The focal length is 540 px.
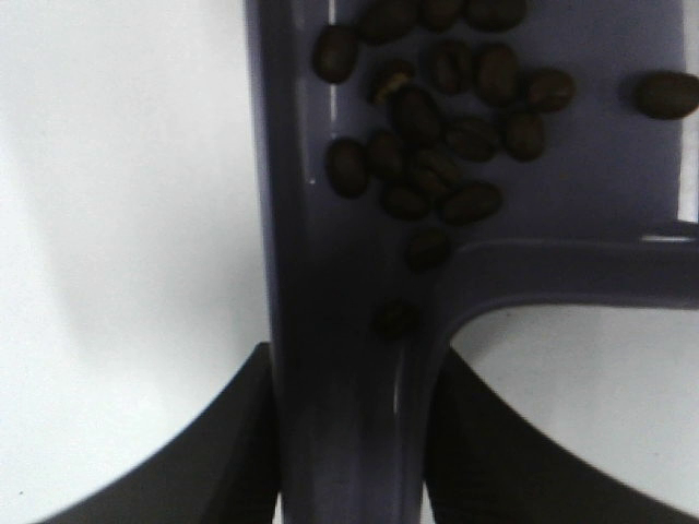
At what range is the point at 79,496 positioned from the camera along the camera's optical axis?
165mm

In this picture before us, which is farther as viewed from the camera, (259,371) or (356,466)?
(356,466)

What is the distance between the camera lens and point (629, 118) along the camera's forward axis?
11.0cm

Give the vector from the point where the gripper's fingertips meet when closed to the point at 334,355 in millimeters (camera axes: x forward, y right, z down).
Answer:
(5, -3, -4)

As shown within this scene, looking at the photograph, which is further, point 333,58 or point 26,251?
point 26,251

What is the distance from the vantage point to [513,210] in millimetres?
115

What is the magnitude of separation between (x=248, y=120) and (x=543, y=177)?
63mm

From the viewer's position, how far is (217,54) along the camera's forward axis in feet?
0.355

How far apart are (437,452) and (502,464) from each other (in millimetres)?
32

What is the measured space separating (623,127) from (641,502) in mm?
74

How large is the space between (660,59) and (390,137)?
0.054 m

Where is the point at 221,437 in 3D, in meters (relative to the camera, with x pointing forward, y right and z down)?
(0.079, -0.018, 0.029)

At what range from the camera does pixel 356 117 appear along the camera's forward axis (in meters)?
0.111

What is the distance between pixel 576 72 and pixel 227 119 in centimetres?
7.1

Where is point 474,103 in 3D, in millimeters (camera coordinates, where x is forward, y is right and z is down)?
(110, 26, -28)

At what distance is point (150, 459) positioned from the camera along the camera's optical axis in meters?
0.074

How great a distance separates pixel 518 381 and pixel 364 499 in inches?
1.89

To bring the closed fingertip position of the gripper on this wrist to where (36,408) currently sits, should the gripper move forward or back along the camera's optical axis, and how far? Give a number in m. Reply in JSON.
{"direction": "forward", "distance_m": 0.032}

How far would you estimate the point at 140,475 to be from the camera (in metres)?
0.069

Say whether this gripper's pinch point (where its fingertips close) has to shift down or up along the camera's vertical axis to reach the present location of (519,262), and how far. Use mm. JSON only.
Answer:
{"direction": "up", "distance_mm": 26}

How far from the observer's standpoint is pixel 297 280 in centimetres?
12.2

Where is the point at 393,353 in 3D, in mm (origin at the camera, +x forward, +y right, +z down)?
(125, 11, 27)

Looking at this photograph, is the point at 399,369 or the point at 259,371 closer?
the point at 259,371

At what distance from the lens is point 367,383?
128mm

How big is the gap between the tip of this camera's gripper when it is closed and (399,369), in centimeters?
1.3
